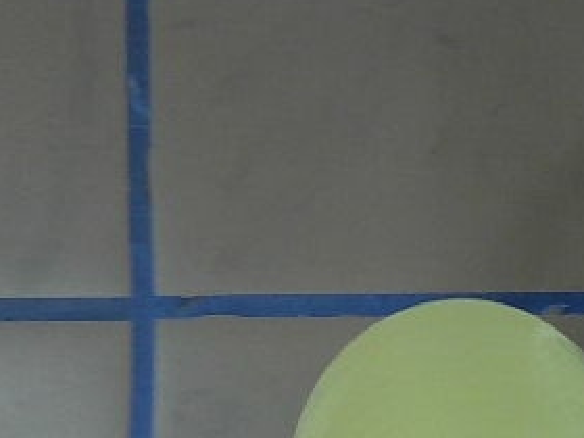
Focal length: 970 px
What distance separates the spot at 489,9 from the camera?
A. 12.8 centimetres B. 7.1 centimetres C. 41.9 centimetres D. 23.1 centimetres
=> C
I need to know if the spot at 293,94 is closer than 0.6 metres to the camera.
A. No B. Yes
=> B
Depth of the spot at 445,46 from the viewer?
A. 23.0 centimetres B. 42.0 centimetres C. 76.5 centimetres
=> B
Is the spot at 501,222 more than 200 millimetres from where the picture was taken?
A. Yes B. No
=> A
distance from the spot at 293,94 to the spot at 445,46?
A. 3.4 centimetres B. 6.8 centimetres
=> B
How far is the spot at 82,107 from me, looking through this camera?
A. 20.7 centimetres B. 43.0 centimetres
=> B
